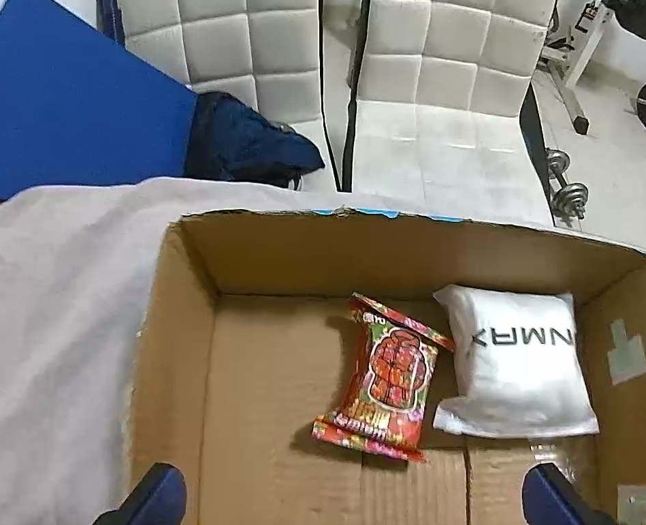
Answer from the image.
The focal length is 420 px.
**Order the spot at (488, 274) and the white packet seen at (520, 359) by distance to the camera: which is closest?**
The white packet seen at (520, 359)

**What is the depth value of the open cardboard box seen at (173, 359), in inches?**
9.8 in

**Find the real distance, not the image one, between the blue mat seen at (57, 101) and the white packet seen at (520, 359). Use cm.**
61.5 cm

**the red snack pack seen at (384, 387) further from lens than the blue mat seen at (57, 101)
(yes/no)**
No

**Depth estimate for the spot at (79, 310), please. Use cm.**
32.5 cm

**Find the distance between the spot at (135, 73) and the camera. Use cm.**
59.4 cm

